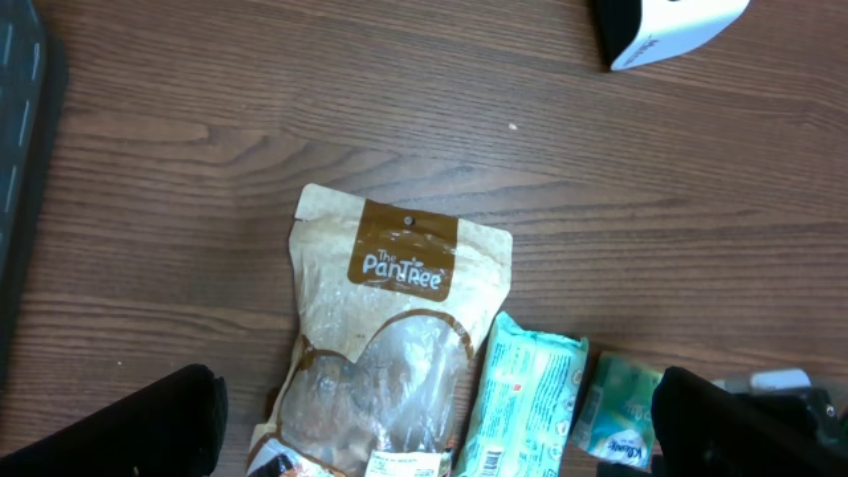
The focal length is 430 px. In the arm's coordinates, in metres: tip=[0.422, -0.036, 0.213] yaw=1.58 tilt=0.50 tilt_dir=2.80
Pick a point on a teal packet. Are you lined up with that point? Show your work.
Teal packet: pixel (534, 365)
Going straight down, the gripper lands at: (372, 294)
Error right in the image ~ 0.115 m
Error up in the image ~ -0.052 m
Image right, in the arm's axes = (cos(yaw), sin(yaw)) = (cos(1.58), sin(1.58)) = (-0.009, 1.000)
Image up, in the arm's axes = (-sin(yaw), cos(yaw)) = (-1.000, -0.009)
Move = error right * image right + error up * image up = 0.115 * (-0.009, 1.000) + (-0.052) * (-1.000, -0.009) = (0.051, 0.115) m
Goal = tip + move = (0.422, -0.036) + (0.051, 0.115) = (0.473, 0.079) m
Distance to move = sqrt(0.051**2 + 0.115**2) = 0.126 m
Lined up (within 0.02 m)? 0.126 >= 0.02, so no
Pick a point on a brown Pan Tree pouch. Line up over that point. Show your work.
Brown Pan Tree pouch: pixel (404, 270)
Going straight down, the gripper lands at: (372, 294)
Error right in the image ~ 0.021 m
Error up in the image ~ 0.015 m
Image right, in the arm's axes = (cos(yaw), sin(yaw)) = (cos(1.58), sin(1.58)) = (-0.009, 1.000)
Image up, in the arm's axes = (-sin(yaw), cos(yaw)) = (-1.000, -0.009)
Move = error right * image right + error up * image up = 0.021 * (-0.009, 1.000) + 0.015 * (-1.000, -0.009) = (-0.015, 0.021) m
Goal = tip + move = (0.422, -0.036) + (-0.015, 0.021) = (0.407, -0.015) m
Distance to move = sqrt((-0.015)**2 + 0.021**2) = 0.026 m
Lined up to begin with (within 0.02 m)? 0.026 >= 0.02, so no
